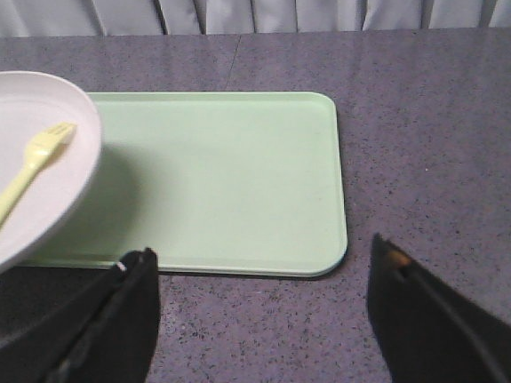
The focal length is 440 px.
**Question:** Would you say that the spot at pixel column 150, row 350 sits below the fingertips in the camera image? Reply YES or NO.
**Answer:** YES.

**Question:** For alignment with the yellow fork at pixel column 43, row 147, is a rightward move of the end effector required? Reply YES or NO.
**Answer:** NO

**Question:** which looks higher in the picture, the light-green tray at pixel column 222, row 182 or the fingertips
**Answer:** In the picture, the light-green tray at pixel column 222, row 182 appears higher than the fingertips.

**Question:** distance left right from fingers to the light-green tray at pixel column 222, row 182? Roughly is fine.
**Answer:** Looks like 3 centimeters to the left.

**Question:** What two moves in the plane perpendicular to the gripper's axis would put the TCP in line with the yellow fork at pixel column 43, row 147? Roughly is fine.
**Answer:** The gripper should go 18 centimeters to the left and 5 centimeters down.

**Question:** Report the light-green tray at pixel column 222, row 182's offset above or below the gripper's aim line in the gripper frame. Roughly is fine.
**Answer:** It's 10 centimeters down.

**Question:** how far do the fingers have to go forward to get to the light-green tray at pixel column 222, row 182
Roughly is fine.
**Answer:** It's 30 centimeters.

